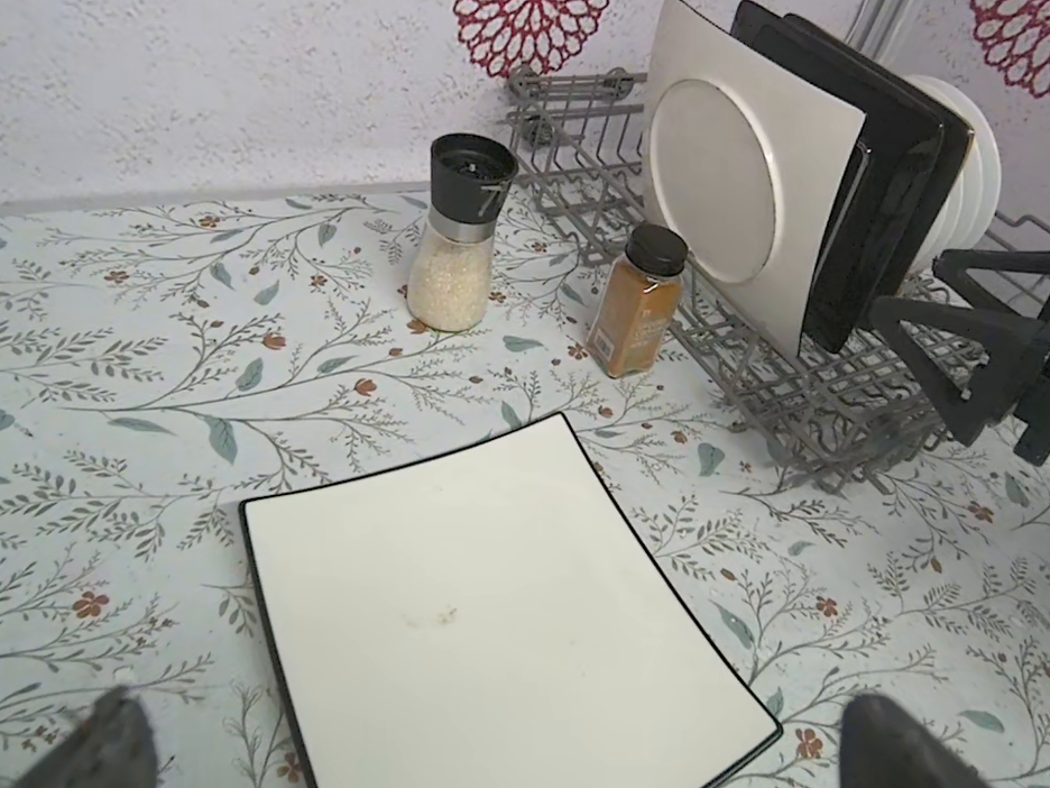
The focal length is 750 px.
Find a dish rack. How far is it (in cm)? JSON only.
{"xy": [843, 415], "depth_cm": 60.1}
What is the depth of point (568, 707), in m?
0.383
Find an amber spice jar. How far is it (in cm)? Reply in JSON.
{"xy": [641, 294], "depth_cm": 53.8}
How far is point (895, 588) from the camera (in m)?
0.488
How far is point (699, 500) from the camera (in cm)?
51.1
